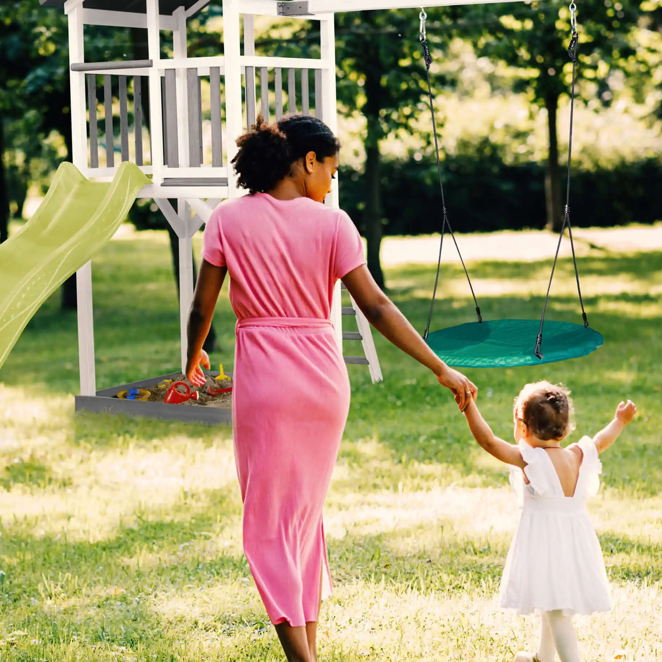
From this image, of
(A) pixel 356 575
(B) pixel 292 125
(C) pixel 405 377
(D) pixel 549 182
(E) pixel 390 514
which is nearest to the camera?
(B) pixel 292 125

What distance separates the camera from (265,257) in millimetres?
4575

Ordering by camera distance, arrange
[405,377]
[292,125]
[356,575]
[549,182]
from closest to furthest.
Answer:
[292,125], [356,575], [405,377], [549,182]

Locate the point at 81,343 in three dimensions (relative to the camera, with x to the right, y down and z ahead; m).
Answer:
(-1.82, 0.09, 9.73)

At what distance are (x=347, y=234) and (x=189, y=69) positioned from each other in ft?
17.1

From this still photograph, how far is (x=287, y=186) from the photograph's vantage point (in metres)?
4.66

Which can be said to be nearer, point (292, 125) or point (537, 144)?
point (292, 125)

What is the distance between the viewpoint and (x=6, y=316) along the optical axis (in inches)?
303

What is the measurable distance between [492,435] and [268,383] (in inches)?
30.7

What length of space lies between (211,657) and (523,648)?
1209 mm

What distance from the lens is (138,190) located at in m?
9.14

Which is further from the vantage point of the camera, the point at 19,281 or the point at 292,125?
the point at 19,281

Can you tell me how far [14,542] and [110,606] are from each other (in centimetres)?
133

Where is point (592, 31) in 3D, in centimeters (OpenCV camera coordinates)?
(341, -391, 1771)

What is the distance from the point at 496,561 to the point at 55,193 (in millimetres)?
4236

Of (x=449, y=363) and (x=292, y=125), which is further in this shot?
(x=449, y=363)

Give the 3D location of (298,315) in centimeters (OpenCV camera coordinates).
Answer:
(-11, -5, 463)

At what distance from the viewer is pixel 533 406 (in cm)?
471

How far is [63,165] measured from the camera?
898 cm

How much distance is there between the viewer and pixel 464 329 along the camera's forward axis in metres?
8.39

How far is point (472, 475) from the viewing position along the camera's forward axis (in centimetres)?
832

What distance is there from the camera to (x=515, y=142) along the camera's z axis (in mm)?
31943

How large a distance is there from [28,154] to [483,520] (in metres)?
25.8
